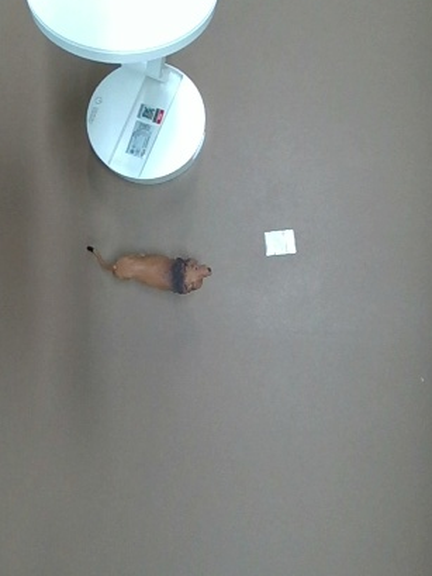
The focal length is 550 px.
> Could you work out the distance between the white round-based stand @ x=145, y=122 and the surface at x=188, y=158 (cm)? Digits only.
5.7
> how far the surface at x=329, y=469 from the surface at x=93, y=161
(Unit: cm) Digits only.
39.0
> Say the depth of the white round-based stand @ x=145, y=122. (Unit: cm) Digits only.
51.8
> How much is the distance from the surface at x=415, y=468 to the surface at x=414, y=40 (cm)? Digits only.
42.5
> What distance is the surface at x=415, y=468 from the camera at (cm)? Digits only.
57.4
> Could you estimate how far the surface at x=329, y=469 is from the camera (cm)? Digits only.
57.2
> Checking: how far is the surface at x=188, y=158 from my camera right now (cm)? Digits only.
51.4
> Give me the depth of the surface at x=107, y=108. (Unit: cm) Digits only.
51.0
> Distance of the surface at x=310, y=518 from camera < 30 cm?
no
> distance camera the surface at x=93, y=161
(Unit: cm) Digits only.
54.7
